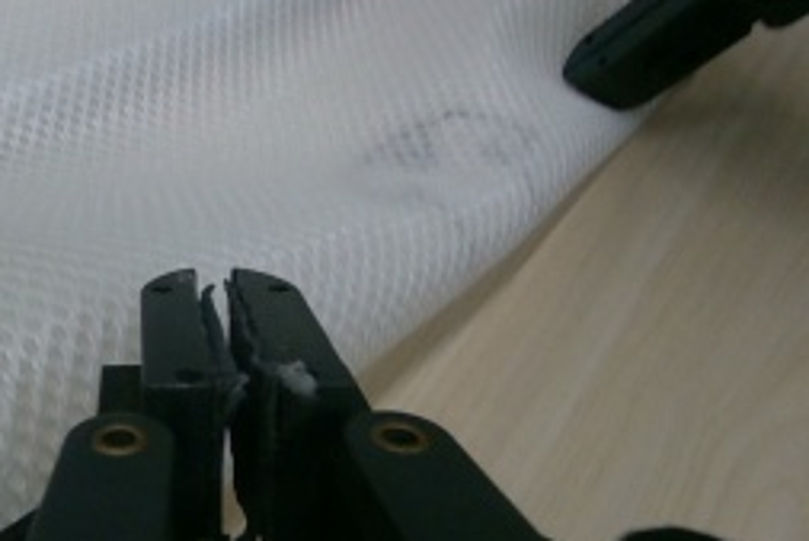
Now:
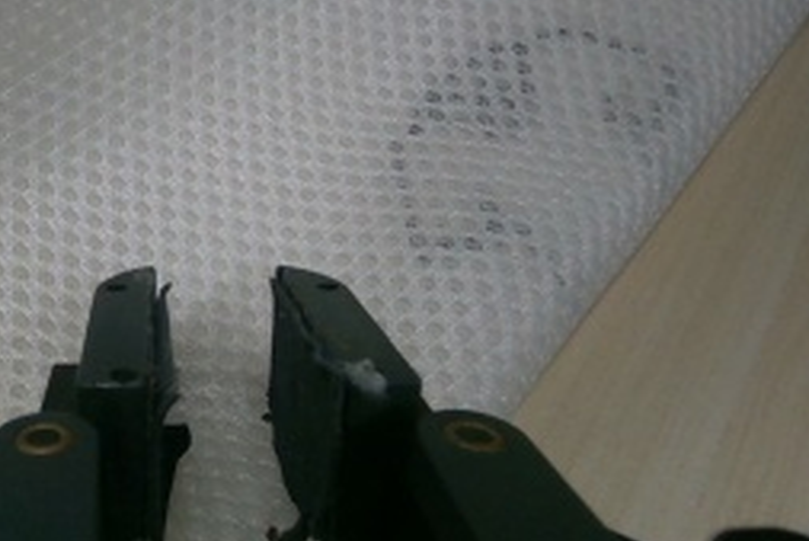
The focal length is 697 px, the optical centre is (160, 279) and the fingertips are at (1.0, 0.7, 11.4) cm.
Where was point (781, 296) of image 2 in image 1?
[627, 318]
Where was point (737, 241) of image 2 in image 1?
[600, 279]
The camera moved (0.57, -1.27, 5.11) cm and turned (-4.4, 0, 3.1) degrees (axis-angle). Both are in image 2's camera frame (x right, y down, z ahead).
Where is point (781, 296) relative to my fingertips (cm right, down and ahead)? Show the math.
Same point in image 1: (627, 318)
Lens distortion: small
Without the rotation = (627, 318) rotated by (4.4, 0, -3.1) degrees = (627, 239)
Disparity in x = 627 - 781 = -154 px
Pixels from centre = 627 - 160 = 467 px
Depth = (focal length * move right - pixels from centre * move ahead) / disparity = (697 * 0.57 - 467 * 5.11) / (-154) = (397.29 - 2386.37) / (-154) = -1989.08 / (-154) = 12.9 cm
Right of the camera = (x - centre x) * depth / focal length = (781 - 160) * 12.9 / 697 = 11.5 cm
Down from the camera = (y - centre y) * depth / focal length = (296 - 279) * 12.9 / 697 = 0.3 cm
Offset = (right, down, depth) - fingertips = (11.5, 0.3, 12.9) - (1.0, 0.7, 11.4) = (10.5, -0.4, 1.5) cm
Is that point where the fingertips would close? no
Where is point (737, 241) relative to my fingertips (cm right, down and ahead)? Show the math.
Same point in image 1: (600, 279)
Lens distortion: small
Without the rotation = (600, 279) rotated by (4.4, 0, -3.1) degrees = (600, 201)
Disparity in x = 600 - 737 = -137 px
Pixels from centre = 600 - 160 = 440 px
Depth = (focal length * move right - pixels from centre * move ahead) / disparity = (697 * 0.57 - 440 * 5.11) / (-137) = (397.29 - 2248.4) / (-137) = -1851.11 / (-137) = 13.5 cm
Right of the camera = (x - centre x) * depth / focal length = (737 - 160) * 13.5 / 697 = 11.2 cm
Down from the camera = (y - centre y) * depth / focal length = (241 - 279) * 13.5 / 697 = -0.7 cm
Offset = (right, down, depth) - fingertips = (11.2, -0.7, 13.5) - (1.0, 0.7, 11.4) = (10.2, -1.4, 2.1) cm
Is that point where the fingertips would close? no
